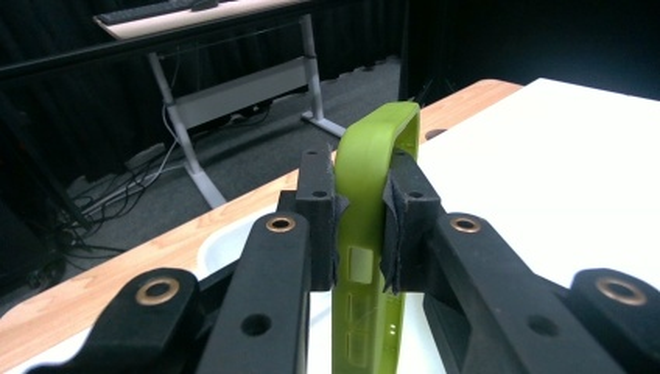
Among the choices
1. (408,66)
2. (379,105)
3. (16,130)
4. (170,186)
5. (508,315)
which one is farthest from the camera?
(379,105)

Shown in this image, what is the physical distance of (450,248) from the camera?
7.0cm

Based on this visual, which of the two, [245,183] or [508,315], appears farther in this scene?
[245,183]

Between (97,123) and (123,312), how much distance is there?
76.61 inches

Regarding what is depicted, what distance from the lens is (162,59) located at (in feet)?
5.18

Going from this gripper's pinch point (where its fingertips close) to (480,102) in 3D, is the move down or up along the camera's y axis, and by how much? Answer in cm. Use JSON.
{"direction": "up", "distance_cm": 14.9}

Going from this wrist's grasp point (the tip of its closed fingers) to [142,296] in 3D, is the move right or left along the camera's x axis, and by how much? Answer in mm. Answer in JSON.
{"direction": "left", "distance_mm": 43}

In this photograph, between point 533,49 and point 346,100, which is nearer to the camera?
point 533,49

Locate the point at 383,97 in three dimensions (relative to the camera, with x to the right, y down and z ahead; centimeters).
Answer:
(34.4, -57.4, 215.6)

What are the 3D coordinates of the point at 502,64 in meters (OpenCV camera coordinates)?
(0.665, -0.474, 1.298)

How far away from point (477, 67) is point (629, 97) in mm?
989

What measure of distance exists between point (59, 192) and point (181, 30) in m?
0.76

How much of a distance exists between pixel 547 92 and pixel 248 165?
1.40 metres

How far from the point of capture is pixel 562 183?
0.36m

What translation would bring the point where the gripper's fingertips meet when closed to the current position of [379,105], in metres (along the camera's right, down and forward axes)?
(0.292, -0.506, 1.963)

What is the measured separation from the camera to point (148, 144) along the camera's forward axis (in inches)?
72.52

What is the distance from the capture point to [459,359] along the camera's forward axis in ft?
0.23

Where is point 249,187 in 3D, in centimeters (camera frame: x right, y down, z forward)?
(-36.8, 0.2, 155.5)

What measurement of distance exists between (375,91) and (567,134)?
191.7 centimetres

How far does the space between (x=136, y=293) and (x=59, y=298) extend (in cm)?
36.0

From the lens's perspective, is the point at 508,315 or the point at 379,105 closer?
the point at 508,315

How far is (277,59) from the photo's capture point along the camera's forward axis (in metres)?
2.04

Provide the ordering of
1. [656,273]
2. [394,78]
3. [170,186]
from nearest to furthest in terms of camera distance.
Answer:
[656,273] → [170,186] → [394,78]

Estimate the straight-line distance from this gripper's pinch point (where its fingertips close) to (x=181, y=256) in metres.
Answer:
0.30

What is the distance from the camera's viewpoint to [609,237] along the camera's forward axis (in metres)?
0.30

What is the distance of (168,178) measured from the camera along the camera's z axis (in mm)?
1725

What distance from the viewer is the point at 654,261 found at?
274 millimetres
